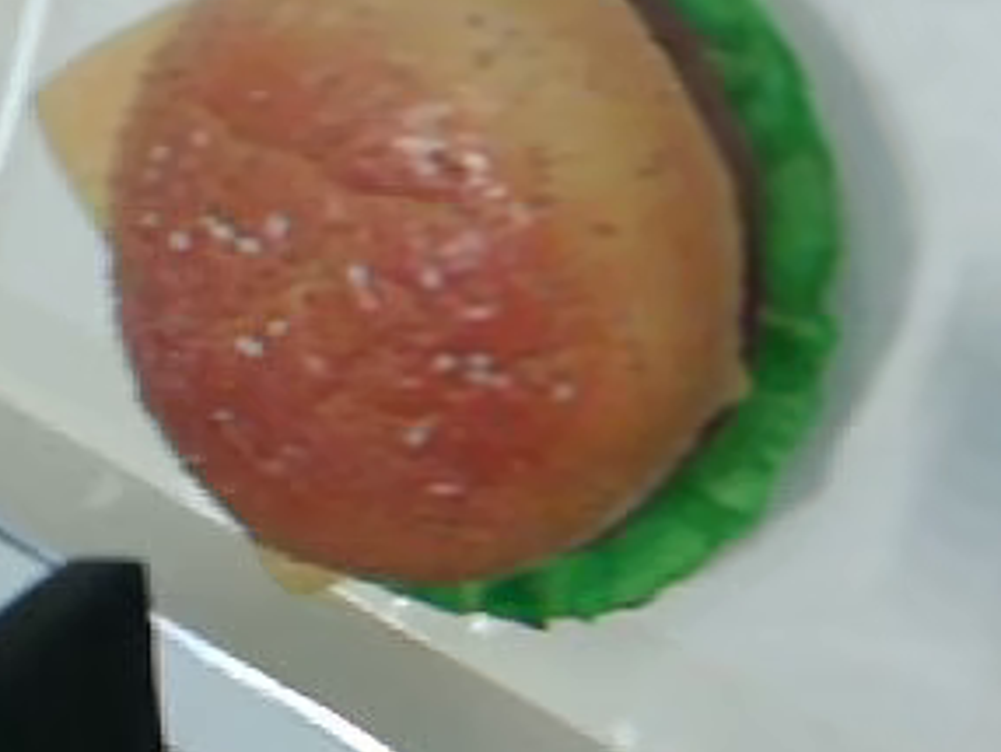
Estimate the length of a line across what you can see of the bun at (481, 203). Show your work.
Physical size: about 8.6 cm
Endpoints: (157, 420), (678, 73)
Apparent size = sqrt((678 - 157)^2 + (420 - 73)^2) = 626 px
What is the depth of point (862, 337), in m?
0.283
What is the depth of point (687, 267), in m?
0.216
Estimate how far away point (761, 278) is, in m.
0.256
